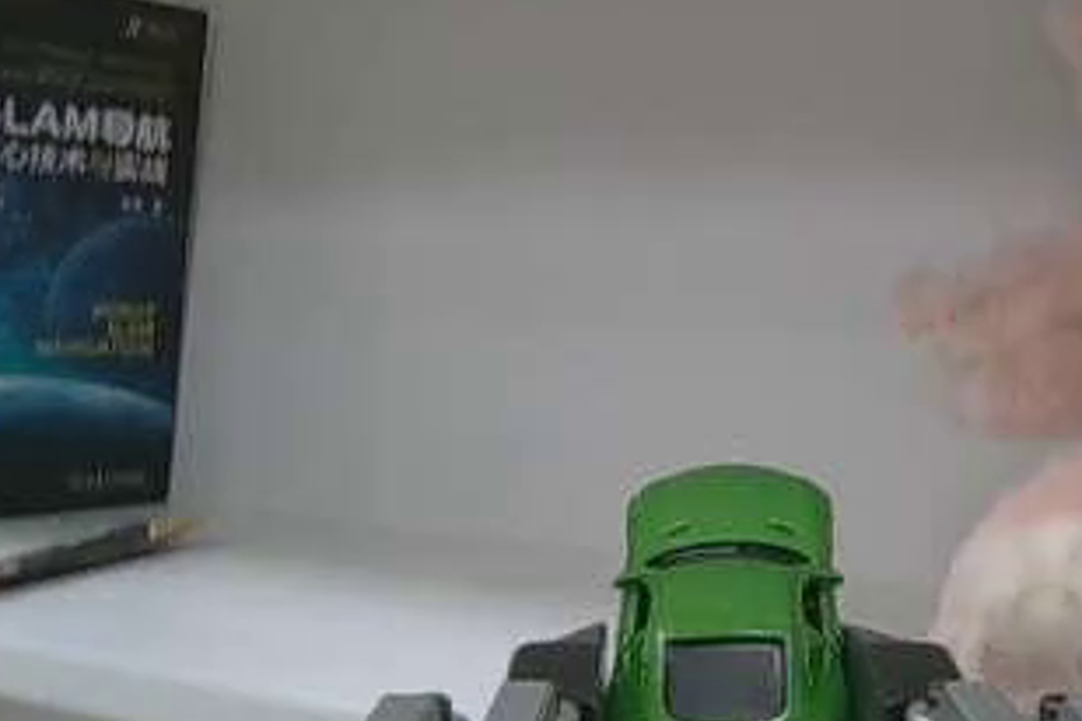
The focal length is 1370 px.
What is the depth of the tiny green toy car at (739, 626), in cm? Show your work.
Real span: about 3.0 cm
Opposite edges: (622, 630), (839, 624)
Apparent span = sqrt((839 - 622)^2 + (630 - 624)^2) = 217 px
Distance = focal length * real span / apparent span = 1370 * 3.0 / 217 = 18.9 cm
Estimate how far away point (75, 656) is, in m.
0.41
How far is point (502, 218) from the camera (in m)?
0.61
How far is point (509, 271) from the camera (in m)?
0.61
